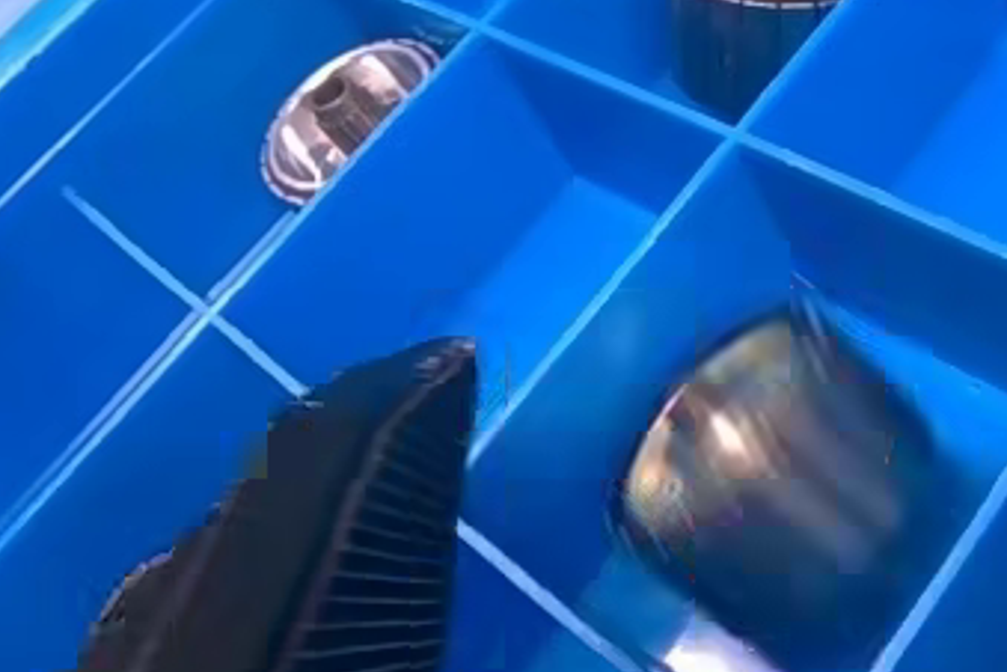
Prompt: Before the grasp: does the shiny silver metal roller fit within a 2.1 centimetres grip aperture? Answer yes or no.
Response: no

Prompt: Where along the depth axis is the shiny silver metal roller, counting from the camera? (in centimeters) Leave out the unit.
Response: 13.1

